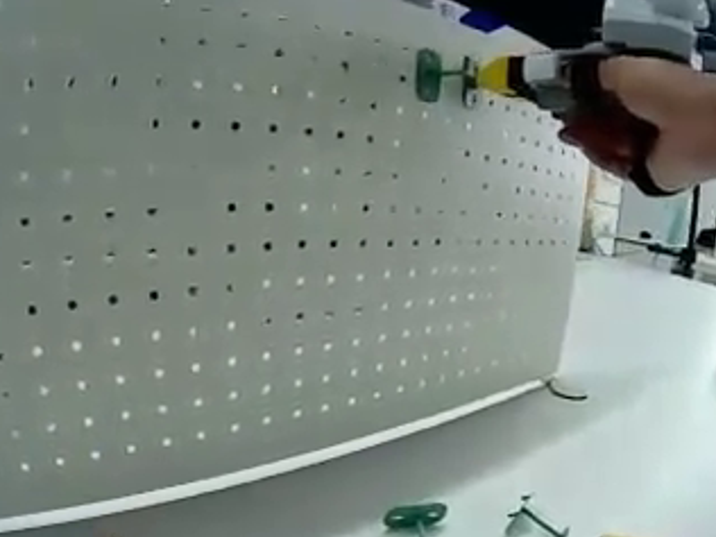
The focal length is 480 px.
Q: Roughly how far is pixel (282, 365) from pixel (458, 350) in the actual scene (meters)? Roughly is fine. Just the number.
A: 0.19
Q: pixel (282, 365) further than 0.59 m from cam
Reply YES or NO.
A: NO.
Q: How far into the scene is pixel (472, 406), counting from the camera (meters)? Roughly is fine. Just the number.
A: 0.48
